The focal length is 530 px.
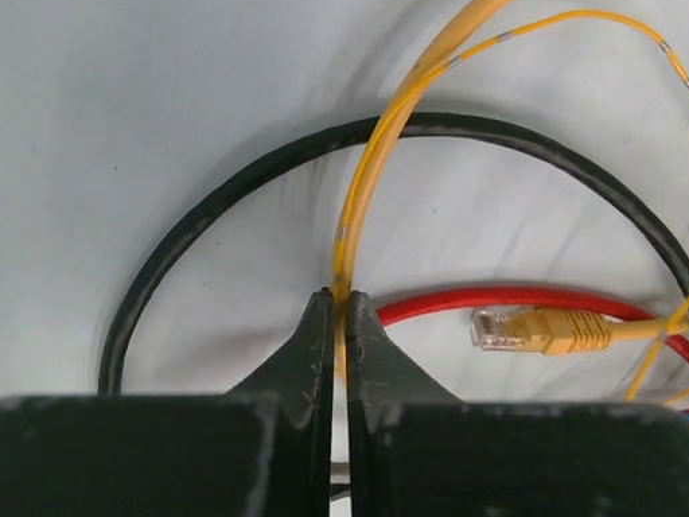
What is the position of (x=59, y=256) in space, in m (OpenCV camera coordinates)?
(-0.075, -0.001, 0.139)

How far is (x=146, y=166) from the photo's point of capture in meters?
0.131

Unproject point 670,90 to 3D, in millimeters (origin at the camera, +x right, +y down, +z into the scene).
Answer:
(91, -47, 144)

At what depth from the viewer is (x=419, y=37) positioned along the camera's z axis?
0.127 metres

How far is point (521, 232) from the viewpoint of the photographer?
158 mm

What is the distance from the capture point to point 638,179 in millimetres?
155

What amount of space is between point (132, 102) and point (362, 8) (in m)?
0.059

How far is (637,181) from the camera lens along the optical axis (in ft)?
0.510

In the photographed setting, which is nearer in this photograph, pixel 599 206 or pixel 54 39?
pixel 54 39

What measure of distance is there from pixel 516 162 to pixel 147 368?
0.124m

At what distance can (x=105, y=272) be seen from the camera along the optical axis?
0.469 ft

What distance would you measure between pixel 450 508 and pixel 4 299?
0.149 metres

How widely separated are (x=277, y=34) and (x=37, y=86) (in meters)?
0.057

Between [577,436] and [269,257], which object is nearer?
[577,436]

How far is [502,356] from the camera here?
180mm

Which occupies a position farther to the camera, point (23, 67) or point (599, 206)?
point (599, 206)

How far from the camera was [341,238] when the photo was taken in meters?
0.140

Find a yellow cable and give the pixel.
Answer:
(357, 193)
